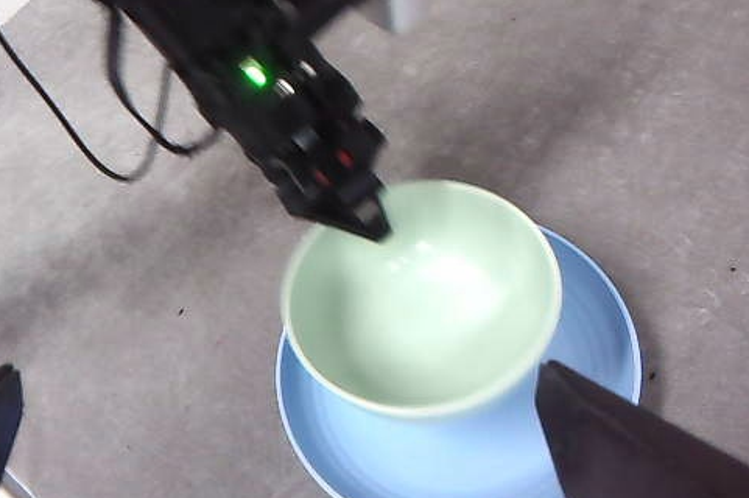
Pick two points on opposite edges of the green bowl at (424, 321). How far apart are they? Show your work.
Physical size ≈ 13.4 cm
Edge pixels: (307, 368), (542, 236)
Size in pixels = √((542 − 307)² + (368 − 236)²) = 270 px
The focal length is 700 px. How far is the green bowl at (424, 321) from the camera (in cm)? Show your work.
Depth = focal length × physical size ÷ size in pixels = 700 × 13.4 ÷ 270 = 34.7 cm
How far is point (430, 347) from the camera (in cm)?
37.2
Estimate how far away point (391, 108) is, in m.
0.555
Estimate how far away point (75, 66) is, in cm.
73.7
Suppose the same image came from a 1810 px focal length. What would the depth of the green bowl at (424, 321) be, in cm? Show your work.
Depth = focal length × physical size ÷ size in pixels = 1810 × 13.4 ÷ 270 = 89.8 cm
